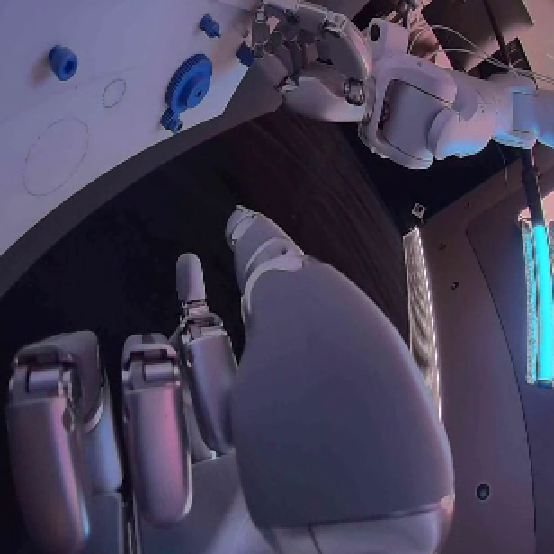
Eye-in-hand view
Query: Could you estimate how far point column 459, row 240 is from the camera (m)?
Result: 1.973m
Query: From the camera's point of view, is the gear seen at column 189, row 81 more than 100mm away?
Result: yes
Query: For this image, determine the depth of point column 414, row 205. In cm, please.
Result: 234.9cm
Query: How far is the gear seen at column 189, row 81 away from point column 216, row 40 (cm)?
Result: 5.1cm
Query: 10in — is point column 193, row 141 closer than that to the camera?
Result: no
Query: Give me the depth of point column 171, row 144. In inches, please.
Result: 14.8in
